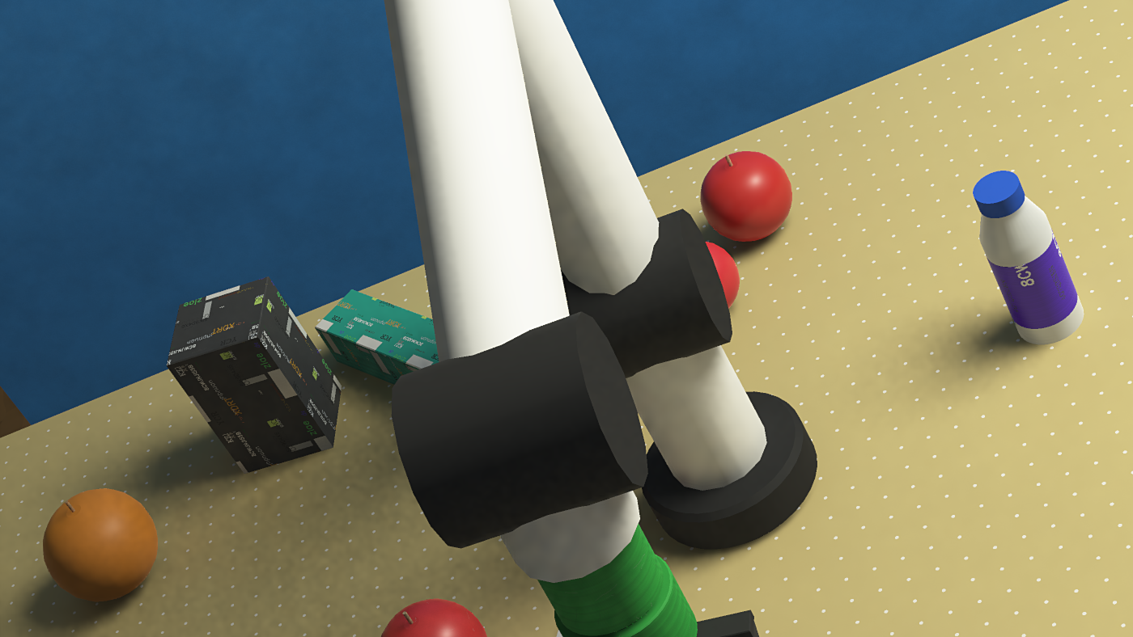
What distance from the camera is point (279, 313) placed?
187.9 cm

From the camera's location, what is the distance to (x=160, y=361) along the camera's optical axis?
2.344 m

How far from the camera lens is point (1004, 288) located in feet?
5.420

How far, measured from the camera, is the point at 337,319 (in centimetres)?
194.6

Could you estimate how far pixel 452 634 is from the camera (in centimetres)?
162.2

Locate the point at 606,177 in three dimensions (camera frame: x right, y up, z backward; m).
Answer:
(0.024, 0.083, -1.518)

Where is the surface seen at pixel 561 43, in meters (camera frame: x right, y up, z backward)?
(-0.003, 0.159, -1.485)

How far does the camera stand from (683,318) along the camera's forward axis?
5.073ft

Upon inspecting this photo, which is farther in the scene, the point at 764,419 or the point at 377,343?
the point at 377,343

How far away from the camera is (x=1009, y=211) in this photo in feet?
5.280

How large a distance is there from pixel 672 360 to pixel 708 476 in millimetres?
101

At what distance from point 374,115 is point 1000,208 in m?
0.742

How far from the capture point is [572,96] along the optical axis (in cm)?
149.2

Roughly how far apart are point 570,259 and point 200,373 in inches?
16.40

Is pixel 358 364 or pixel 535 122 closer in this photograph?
pixel 535 122

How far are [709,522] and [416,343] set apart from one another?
0.337 m

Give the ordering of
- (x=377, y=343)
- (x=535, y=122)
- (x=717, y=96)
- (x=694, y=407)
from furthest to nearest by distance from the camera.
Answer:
1. (x=717, y=96)
2. (x=377, y=343)
3. (x=694, y=407)
4. (x=535, y=122)

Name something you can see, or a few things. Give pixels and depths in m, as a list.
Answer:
- bottle (1026, 261): 1.626 m
